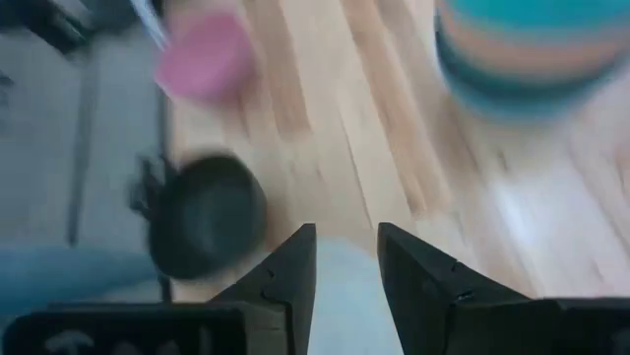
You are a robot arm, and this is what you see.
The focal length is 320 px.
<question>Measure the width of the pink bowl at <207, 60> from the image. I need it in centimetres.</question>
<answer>14.4 centimetres</answer>
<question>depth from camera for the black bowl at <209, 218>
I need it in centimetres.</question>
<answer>40.8 centimetres</answer>
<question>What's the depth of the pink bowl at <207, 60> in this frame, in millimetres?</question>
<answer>503 millimetres</answer>
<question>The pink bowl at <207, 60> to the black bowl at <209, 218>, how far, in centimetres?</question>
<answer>25.8 centimetres</answer>
